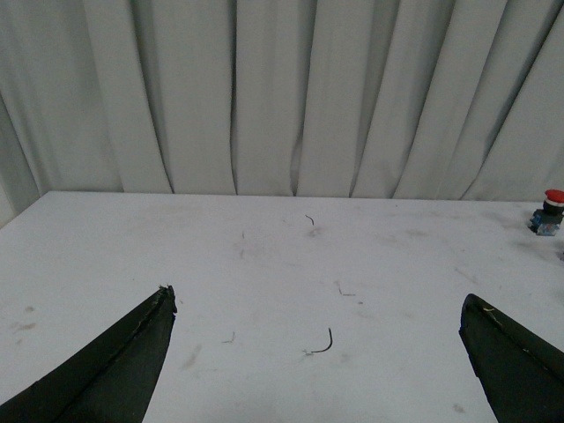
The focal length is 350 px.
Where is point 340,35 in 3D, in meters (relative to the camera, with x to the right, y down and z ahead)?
(0.085, -0.264, 0.509)

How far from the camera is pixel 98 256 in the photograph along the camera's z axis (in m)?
0.520

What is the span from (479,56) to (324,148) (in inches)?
10.72

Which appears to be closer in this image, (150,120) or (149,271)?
(149,271)

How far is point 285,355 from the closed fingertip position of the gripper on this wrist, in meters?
0.311

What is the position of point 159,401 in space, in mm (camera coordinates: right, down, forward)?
(-116, 176, 332)

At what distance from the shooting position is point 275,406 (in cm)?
33.3

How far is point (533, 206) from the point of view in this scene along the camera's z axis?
0.708 meters

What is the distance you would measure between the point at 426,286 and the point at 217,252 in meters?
0.308

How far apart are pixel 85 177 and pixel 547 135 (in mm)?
855

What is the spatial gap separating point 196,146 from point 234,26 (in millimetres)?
207

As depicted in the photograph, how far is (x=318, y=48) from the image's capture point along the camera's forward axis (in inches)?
20.40

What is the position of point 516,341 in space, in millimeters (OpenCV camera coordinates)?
(53, 28, 79)

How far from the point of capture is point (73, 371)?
67 mm

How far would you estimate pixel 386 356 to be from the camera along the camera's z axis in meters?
0.388

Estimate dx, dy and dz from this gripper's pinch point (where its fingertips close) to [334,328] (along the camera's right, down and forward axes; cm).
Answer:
(5.4, 11.2, 31.9)

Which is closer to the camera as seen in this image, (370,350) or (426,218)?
(370,350)

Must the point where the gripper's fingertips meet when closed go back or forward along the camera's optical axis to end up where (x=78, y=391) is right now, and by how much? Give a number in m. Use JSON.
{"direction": "back", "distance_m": 0.040}

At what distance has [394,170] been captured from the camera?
2.192 ft

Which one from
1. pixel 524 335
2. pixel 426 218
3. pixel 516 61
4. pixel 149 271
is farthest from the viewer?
pixel 426 218

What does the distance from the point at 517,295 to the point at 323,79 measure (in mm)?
421

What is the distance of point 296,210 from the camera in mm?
660

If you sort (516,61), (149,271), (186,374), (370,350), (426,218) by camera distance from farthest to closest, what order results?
(426,218)
(516,61)
(149,271)
(370,350)
(186,374)

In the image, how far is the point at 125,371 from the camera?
0.074m

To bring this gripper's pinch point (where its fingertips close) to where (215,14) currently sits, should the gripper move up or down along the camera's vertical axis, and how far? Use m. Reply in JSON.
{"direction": "up", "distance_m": 0.308}

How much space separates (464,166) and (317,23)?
379mm
